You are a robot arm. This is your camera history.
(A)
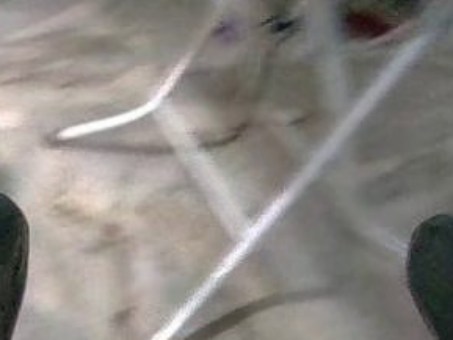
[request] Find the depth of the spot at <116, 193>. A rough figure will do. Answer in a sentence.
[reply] It's roughly 124 centimetres from the lens.
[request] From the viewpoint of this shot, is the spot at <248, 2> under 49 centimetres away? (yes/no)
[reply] No.
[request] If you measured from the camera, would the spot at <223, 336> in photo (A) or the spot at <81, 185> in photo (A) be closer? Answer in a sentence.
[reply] The spot at <223, 336> in photo (A) is closest.
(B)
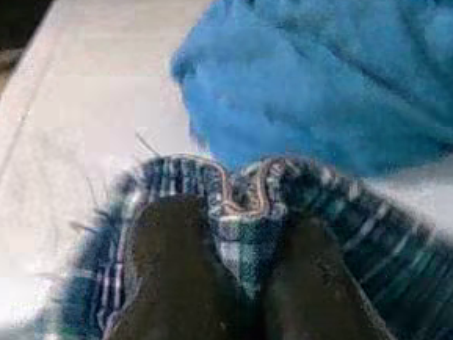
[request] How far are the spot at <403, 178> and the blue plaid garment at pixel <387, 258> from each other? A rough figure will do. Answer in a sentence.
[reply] My estimate is 18 centimetres.
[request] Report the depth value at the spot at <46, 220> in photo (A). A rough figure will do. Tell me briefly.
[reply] Roughly 114 centimetres.
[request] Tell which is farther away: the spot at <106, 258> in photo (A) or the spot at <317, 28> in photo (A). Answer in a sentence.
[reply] That would be the spot at <106, 258> in photo (A).
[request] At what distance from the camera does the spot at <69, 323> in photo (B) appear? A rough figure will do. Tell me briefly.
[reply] Looks like 11 centimetres.
